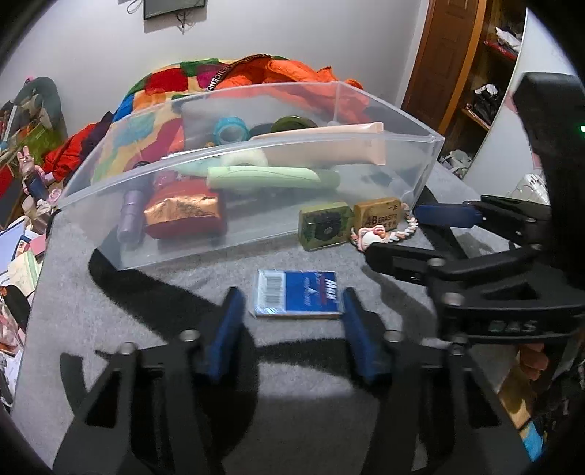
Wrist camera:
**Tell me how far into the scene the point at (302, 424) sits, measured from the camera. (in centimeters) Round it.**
8 cm

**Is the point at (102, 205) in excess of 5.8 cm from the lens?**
yes

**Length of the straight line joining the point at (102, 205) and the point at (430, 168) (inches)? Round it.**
9 in

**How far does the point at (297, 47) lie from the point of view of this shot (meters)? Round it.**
1.26 m

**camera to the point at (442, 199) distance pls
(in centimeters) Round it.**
20 cm

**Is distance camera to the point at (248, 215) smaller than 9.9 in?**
yes

